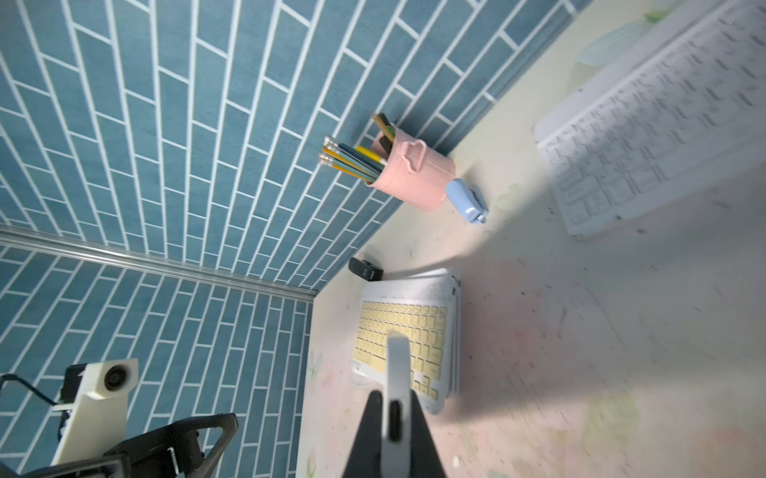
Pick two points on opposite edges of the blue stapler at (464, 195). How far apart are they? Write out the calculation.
Actual span ≈ 6.6 cm
Endpoints: (453, 180), (484, 221)
Span in the image = √((484 − 453)² + (221 − 180)²) = 51 px
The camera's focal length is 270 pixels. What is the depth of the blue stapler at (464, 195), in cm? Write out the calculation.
Distance = focal length × actual span / span in the image = 270 × 6.6 / 51 = 34.9 cm
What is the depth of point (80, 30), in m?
0.33
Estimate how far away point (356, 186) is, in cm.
55.9
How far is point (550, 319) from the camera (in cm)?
25.4
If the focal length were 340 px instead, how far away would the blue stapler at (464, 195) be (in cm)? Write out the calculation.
Distance = focal length × actual span / span in the image = 340 × 6.6 / 51 = 44.0 cm
